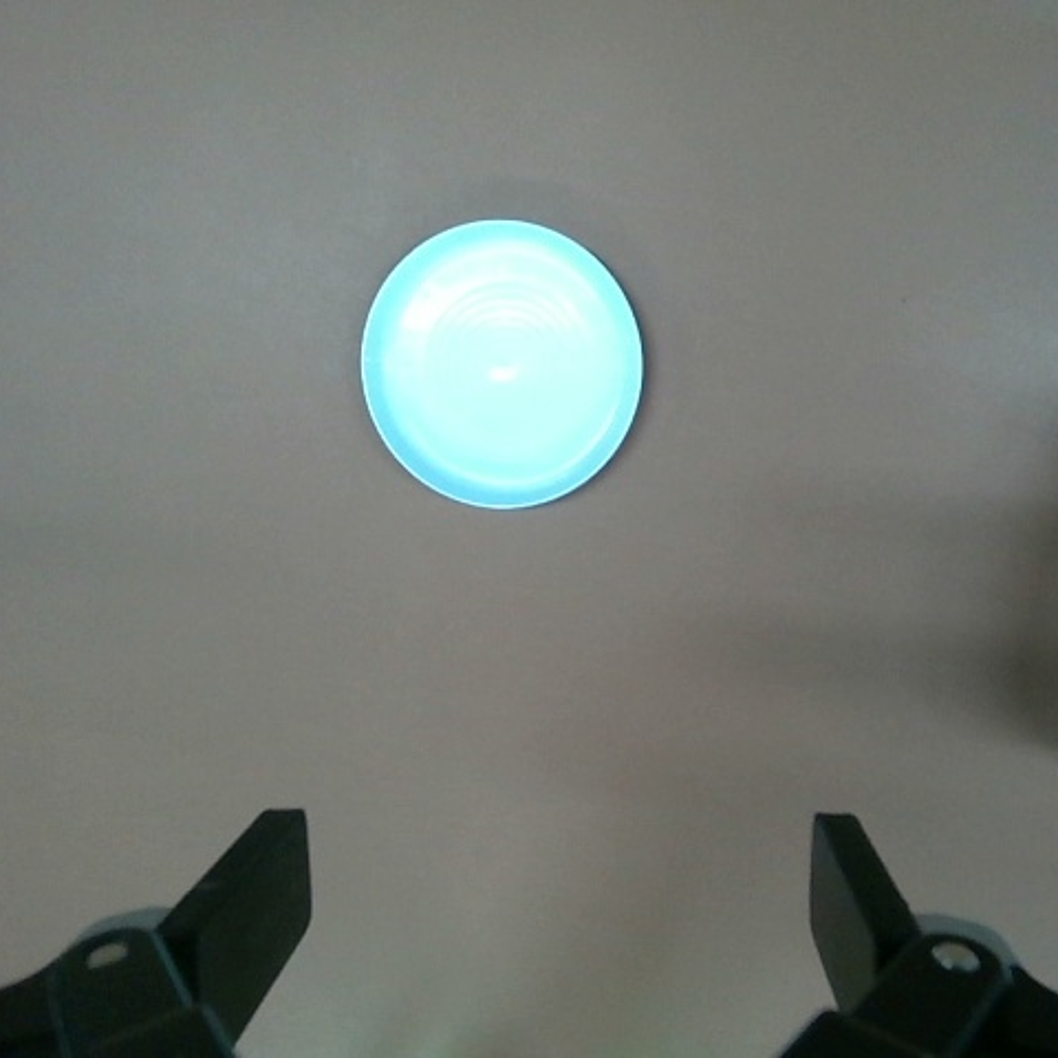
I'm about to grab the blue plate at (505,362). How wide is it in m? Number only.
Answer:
0.19
